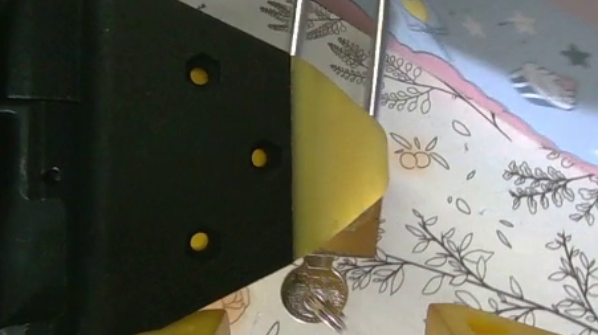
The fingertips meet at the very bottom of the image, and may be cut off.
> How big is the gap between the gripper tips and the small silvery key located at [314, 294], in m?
0.026 m.
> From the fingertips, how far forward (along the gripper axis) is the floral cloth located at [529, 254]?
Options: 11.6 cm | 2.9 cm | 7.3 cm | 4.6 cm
4.6 cm
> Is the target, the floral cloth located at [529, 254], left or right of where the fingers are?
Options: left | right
right
